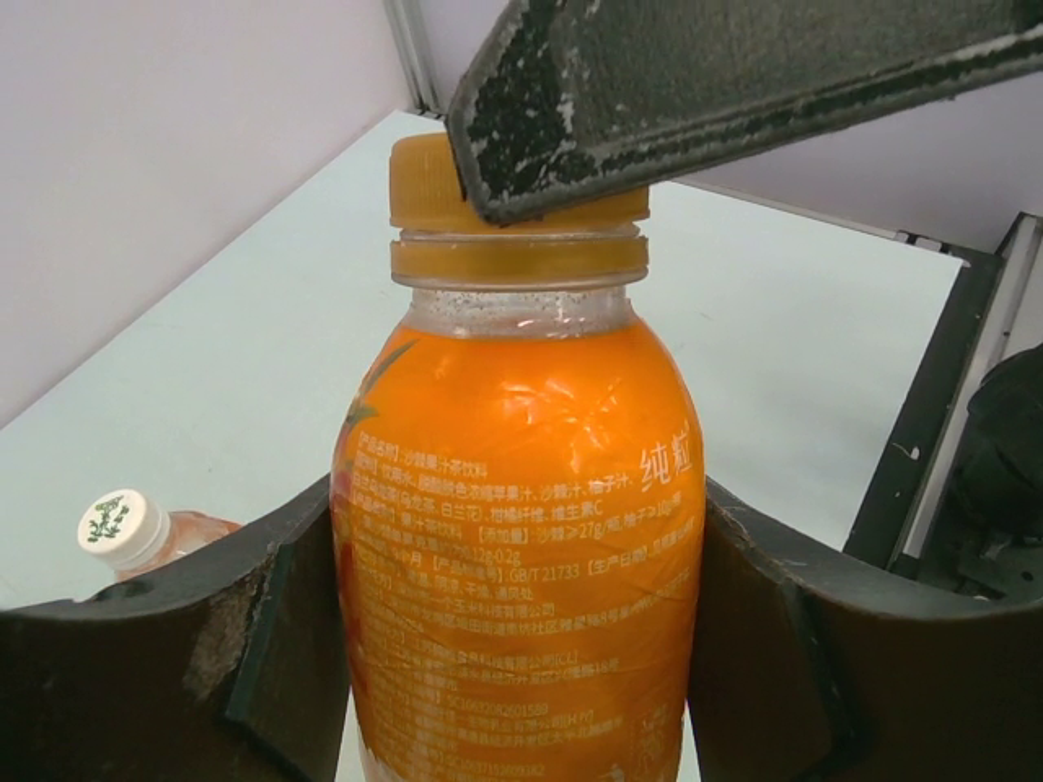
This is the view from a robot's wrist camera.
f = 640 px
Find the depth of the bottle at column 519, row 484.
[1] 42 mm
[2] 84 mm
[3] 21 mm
[2] 84 mm
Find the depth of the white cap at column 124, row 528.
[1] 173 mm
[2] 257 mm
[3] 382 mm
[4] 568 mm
[2] 257 mm
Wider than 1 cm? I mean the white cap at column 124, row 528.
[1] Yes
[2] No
[1] Yes
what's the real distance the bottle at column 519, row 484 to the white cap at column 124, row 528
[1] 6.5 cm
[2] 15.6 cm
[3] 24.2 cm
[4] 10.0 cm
[3] 24.2 cm
